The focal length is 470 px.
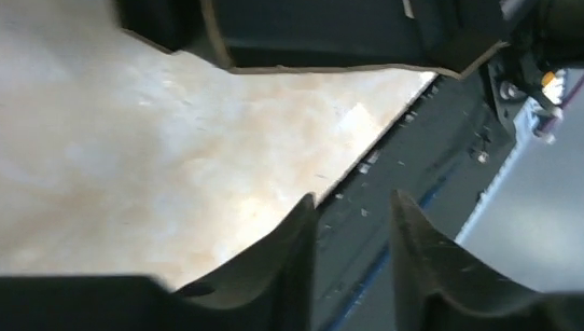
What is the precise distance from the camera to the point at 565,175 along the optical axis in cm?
48.1

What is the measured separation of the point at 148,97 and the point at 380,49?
0.320 ft

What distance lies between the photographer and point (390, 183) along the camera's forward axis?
0.274 meters

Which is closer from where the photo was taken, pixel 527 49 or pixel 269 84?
pixel 269 84

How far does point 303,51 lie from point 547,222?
42.1cm

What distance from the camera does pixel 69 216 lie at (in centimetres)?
16.4

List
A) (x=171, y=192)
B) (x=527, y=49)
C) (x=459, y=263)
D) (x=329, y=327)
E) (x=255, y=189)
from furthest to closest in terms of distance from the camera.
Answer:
(x=527, y=49), (x=255, y=189), (x=171, y=192), (x=459, y=263), (x=329, y=327)

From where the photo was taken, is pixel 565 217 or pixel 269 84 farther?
pixel 565 217

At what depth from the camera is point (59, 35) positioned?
149 mm

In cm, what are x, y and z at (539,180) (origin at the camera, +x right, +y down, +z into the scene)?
(24.2, 1.5, 42.9)

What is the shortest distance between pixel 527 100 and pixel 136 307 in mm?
392

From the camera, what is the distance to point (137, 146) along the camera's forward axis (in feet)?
0.567

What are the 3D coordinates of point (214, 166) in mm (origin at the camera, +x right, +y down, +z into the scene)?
(-30, 0, 195)

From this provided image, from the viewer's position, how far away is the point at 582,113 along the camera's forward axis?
481 mm

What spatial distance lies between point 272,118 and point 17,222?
0.100 m

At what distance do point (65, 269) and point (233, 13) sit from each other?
0.101 meters

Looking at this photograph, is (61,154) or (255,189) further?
(255,189)

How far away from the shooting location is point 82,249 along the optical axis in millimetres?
169

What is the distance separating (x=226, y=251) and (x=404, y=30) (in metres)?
0.130

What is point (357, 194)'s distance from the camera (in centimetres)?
25.6

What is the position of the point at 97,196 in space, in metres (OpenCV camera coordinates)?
(-0.065, 0.010, 0.168)

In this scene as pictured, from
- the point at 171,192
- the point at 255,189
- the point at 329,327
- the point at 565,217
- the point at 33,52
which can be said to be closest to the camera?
the point at 329,327

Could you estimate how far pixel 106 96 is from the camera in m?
0.162
